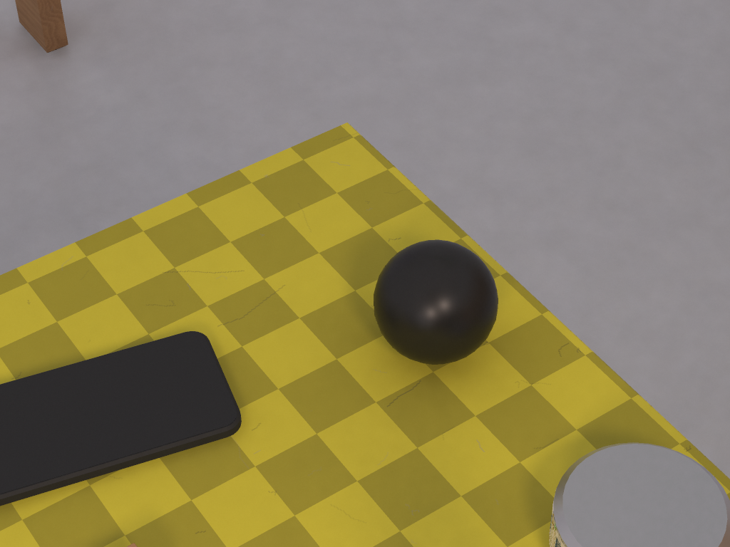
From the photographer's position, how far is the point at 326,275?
0.896m

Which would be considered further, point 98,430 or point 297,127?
point 297,127

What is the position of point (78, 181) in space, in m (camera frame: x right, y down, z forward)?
(-0.392, -0.126, 2.128)

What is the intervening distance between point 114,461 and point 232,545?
78 mm

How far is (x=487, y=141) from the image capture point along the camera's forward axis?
2.179 m

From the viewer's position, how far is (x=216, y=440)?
808 millimetres

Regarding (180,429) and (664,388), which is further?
(664,388)

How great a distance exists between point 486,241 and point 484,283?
122.7 centimetres

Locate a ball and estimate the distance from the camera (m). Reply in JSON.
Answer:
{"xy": [435, 302], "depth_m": 0.800}

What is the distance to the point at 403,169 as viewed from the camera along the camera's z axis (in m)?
2.139

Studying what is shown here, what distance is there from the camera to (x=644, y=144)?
2.172 metres

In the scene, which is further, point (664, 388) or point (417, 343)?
point (664, 388)

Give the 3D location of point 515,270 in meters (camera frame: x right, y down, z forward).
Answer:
(0.192, -0.004, 1.997)

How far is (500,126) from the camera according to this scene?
7.225 feet

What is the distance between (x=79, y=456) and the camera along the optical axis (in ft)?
2.601

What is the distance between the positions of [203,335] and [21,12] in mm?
1622

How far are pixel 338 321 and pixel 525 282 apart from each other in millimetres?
1133

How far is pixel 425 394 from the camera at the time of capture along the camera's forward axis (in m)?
0.831
